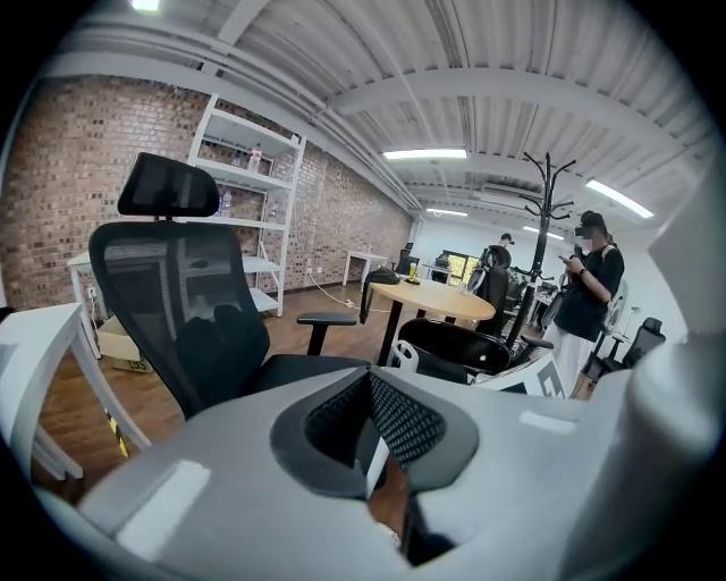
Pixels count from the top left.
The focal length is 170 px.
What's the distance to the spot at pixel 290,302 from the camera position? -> Around 2.282 m.
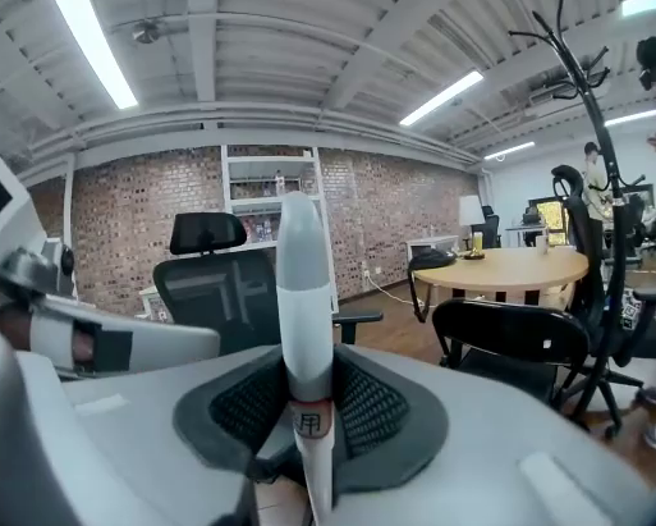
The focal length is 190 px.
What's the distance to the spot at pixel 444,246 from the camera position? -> Around 3.292 m.
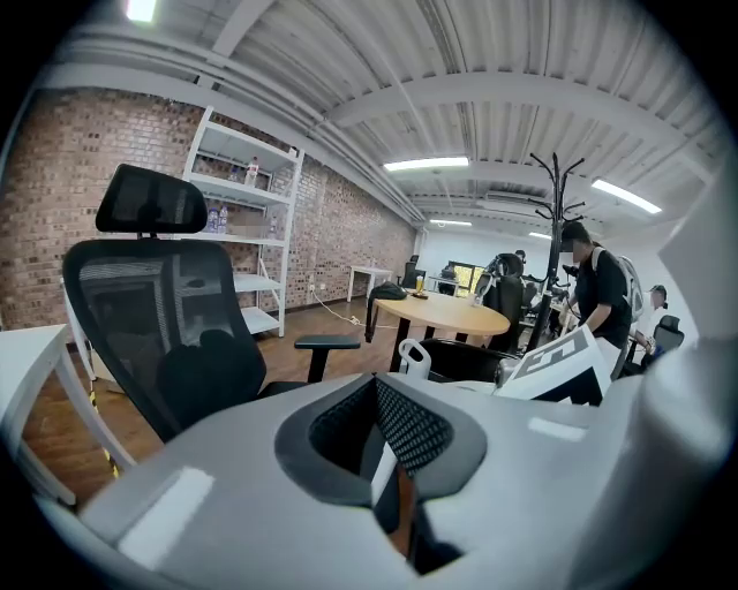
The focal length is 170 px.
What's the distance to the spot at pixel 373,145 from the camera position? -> Around 2.547 m.
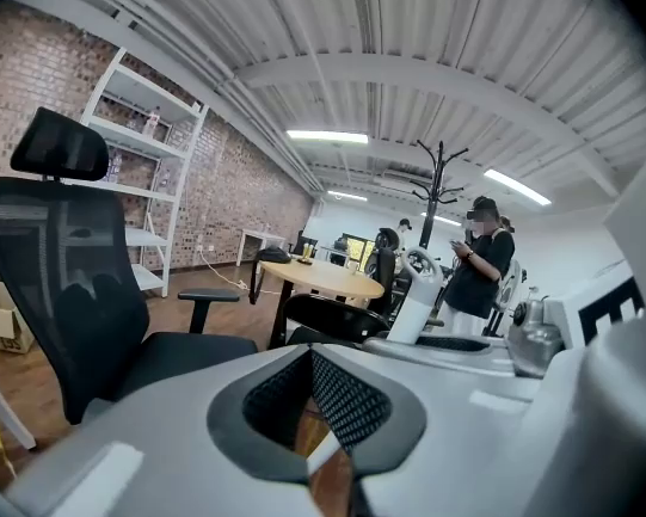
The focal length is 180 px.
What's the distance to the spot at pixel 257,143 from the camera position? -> Around 2.886 m.
